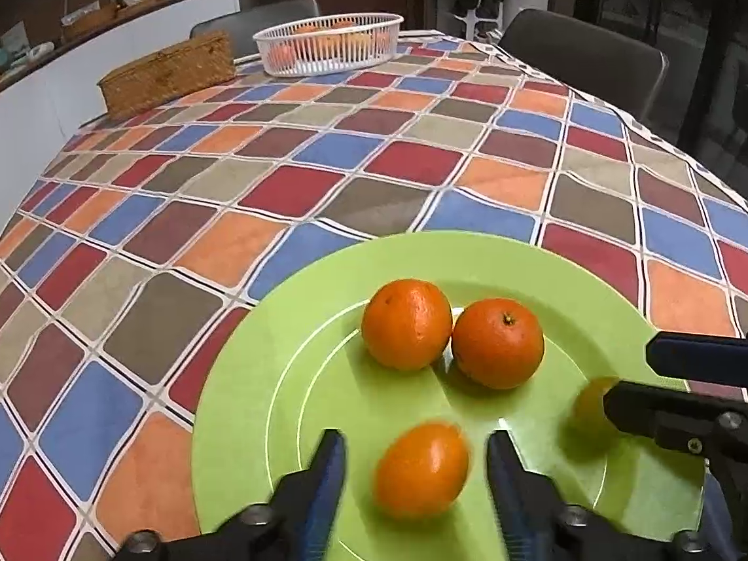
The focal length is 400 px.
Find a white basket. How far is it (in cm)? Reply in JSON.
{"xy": [367, 39], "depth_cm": 51.9}
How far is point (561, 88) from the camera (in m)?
0.478
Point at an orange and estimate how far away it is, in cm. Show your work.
Location: (498, 338)
Edges: (452, 343), (544, 343)
Size in pixels = 544 - 452 = 92 px
Actual size ≈ 3.9 cm
Depth = focal length * actual size / size in pixels = 400 * 3.9 / 92 = 17.0 cm
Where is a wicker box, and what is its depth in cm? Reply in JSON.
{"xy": [199, 63], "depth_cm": 50.7}
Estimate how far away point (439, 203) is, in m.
0.278
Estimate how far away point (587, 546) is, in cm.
6.5
